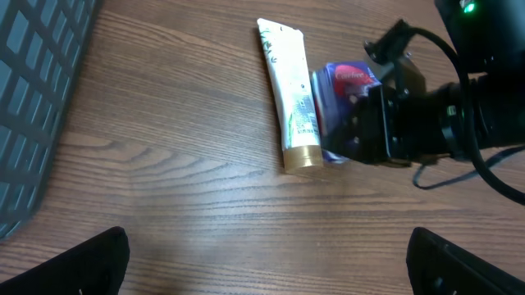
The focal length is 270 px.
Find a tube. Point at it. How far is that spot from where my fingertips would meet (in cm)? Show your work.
Where the fingertips would meet: at (261, 242), depth ≈ 9.5 cm
Tube: at (281, 38), depth ≈ 35.7 cm
Forward = object depth − fingertip depth = 35.7 − 9.5 = 26.2 cm
Right of the fingertips ≈ 2.5 cm
Down from the fingertips ≈ -18.2 cm
Straight-line distance = √(forward² + right² + down²) = √(26.2² + 2.5² + (-18.2)²) = 32.0 cm
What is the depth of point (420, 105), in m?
0.222
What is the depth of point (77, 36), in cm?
27.2
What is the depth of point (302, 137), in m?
0.317
